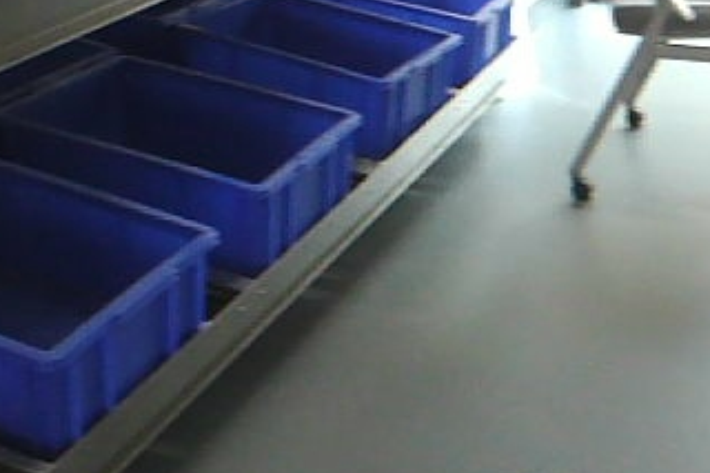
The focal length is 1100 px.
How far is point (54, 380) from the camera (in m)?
1.256
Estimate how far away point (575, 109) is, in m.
2.964
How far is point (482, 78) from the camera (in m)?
2.553
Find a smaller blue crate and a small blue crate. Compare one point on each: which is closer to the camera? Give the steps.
Smaller blue crate: pixel (238, 47), depth ~ 211.1 cm
Small blue crate: pixel (45, 292), depth ~ 159.7 cm
Compare the depths: 159.7 < 211.1
Answer: small blue crate
